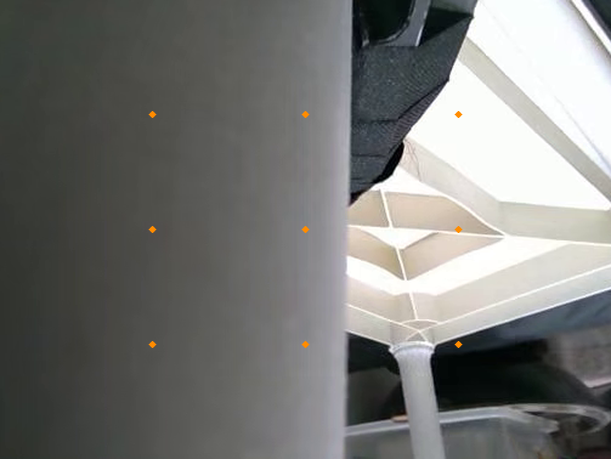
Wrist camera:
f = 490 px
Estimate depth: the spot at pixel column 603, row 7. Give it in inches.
8.2 inches

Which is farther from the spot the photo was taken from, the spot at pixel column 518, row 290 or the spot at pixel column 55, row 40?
the spot at pixel column 518, row 290

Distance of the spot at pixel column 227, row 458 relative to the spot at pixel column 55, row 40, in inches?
1.8 inches

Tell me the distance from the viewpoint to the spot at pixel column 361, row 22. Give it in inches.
2.4 inches

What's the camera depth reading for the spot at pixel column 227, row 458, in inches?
1.5 inches

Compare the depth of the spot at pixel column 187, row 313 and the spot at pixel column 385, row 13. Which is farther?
the spot at pixel column 385, row 13

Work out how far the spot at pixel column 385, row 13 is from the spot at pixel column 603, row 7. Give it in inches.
7.6 inches

